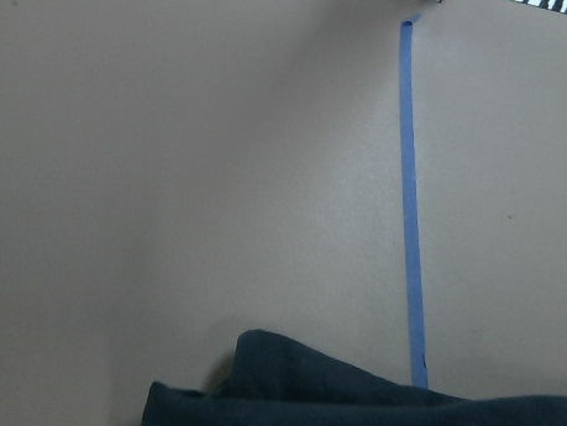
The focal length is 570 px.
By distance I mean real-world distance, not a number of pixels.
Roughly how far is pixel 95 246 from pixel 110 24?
0.164 m

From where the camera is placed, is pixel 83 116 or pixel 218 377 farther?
pixel 83 116

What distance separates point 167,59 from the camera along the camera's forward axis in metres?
0.393

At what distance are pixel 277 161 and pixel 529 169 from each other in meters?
0.188

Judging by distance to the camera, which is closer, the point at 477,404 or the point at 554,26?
the point at 477,404

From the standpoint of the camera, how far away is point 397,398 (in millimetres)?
315

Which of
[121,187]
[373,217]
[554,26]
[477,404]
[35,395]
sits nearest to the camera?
[35,395]

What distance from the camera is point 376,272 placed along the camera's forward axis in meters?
0.356

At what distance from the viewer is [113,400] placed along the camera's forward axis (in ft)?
0.965

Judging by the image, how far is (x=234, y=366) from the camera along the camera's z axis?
30.8 cm

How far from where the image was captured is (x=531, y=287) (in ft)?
1.227

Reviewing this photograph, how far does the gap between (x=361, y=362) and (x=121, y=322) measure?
135mm

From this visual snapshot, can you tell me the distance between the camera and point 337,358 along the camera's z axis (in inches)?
12.83

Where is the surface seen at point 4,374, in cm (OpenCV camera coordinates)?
(-13.9, 8.1, 29.0)

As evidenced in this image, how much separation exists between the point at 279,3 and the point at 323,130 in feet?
0.378

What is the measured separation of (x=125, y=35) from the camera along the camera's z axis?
395mm

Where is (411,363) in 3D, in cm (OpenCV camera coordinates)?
(7.5, 8.8, 33.5)

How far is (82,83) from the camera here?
1.219 ft

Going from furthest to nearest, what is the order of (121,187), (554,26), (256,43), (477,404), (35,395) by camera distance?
(554,26) > (256,43) > (121,187) > (477,404) > (35,395)

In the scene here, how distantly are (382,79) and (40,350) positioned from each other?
29.0cm

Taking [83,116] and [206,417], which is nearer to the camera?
[206,417]

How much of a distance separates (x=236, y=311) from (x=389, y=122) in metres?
0.178

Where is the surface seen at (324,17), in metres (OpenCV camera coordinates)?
(0.031, -0.150, 0.439)
